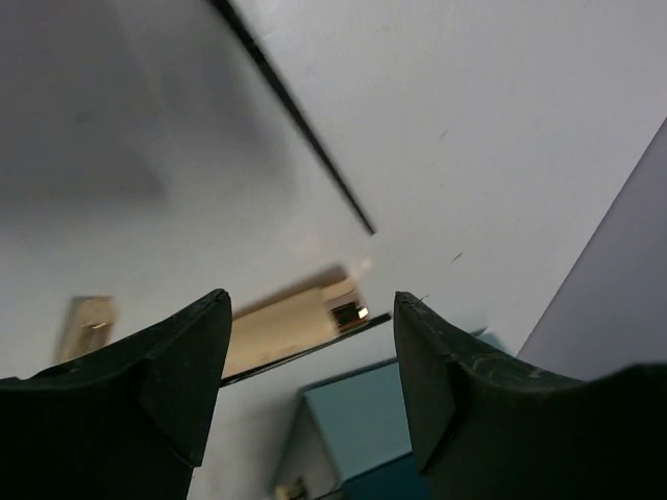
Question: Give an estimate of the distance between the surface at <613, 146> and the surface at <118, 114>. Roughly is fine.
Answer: 32 centimetres

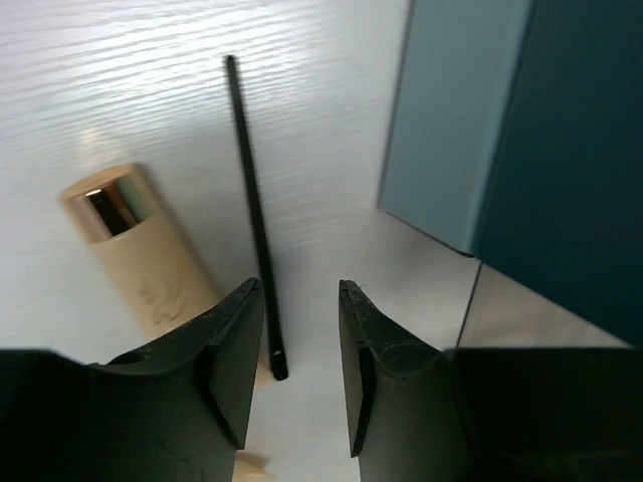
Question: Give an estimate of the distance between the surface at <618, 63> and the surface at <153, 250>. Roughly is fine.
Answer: 17 centimetres

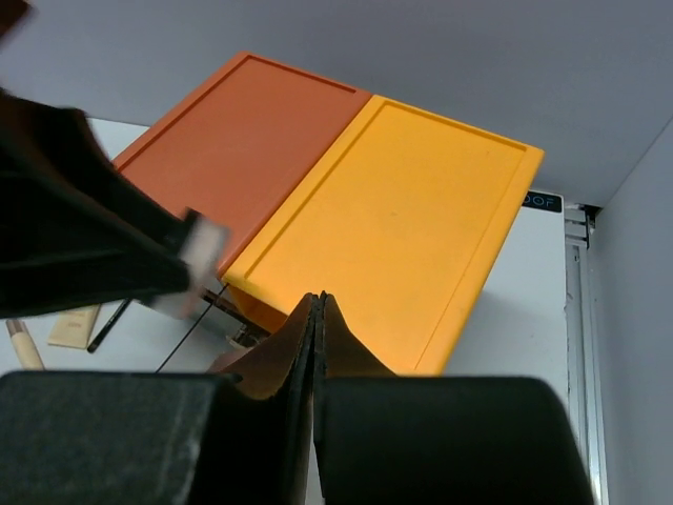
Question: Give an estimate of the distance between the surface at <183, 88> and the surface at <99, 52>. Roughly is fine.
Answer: 14 centimetres

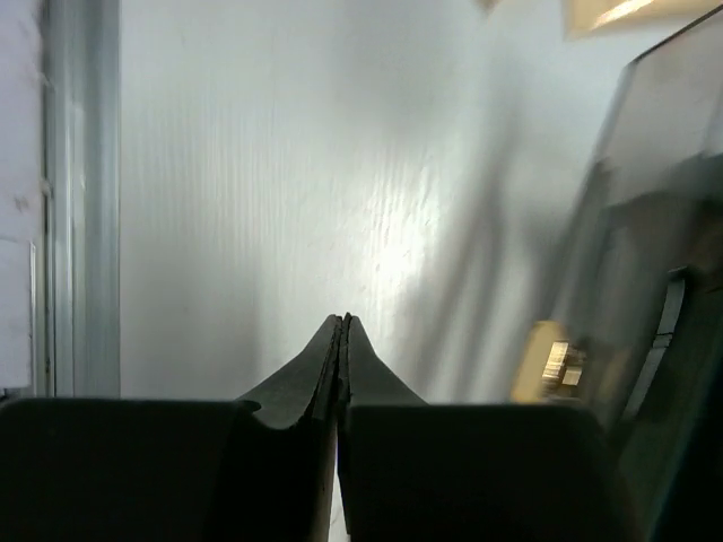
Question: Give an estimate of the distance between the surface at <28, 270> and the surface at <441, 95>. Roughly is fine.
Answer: 28 centimetres

